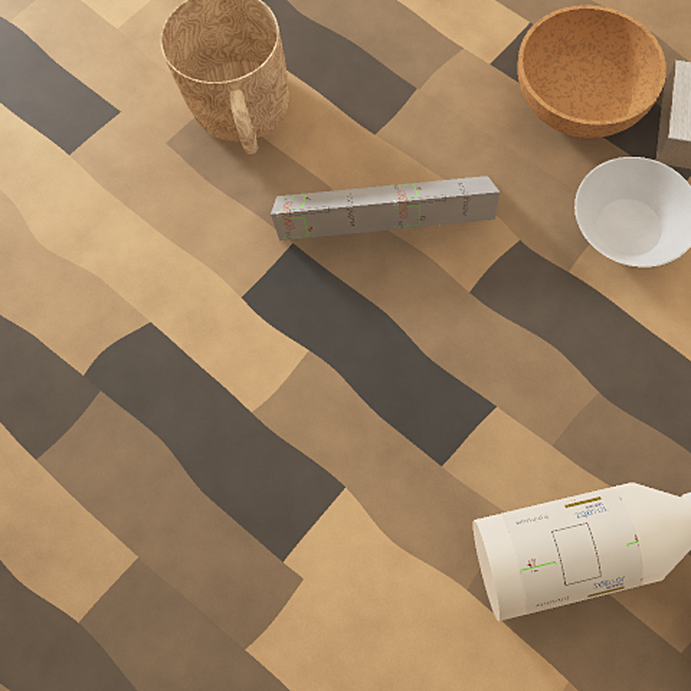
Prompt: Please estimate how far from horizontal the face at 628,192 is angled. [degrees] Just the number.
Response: 46

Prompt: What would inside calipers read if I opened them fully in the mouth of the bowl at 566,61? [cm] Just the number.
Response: 10

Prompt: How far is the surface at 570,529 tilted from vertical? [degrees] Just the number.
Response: 73

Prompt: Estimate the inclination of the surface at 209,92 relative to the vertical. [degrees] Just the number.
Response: 1

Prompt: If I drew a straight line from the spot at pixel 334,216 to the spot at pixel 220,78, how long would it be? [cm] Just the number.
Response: 16

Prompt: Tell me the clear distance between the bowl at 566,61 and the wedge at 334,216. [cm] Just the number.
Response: 5

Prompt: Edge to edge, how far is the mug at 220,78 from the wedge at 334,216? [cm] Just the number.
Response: 3

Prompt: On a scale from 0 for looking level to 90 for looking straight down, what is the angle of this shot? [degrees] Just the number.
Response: 68

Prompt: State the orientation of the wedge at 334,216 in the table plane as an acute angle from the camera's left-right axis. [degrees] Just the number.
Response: 5

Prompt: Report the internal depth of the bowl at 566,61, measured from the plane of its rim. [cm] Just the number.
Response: 3

